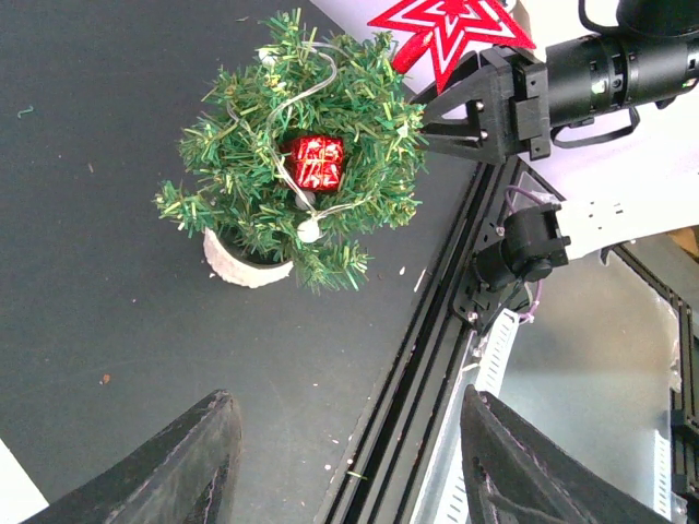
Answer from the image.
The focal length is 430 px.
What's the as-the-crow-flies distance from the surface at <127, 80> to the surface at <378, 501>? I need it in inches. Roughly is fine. approx. 22 in
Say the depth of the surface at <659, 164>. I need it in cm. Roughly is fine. approx. 75 cm
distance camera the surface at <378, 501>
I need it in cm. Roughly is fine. approx. 45 cm
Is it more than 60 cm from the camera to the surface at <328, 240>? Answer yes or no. no
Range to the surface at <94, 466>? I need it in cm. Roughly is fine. approx. 35 cm
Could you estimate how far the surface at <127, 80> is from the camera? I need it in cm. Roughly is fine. approx. 50 cm
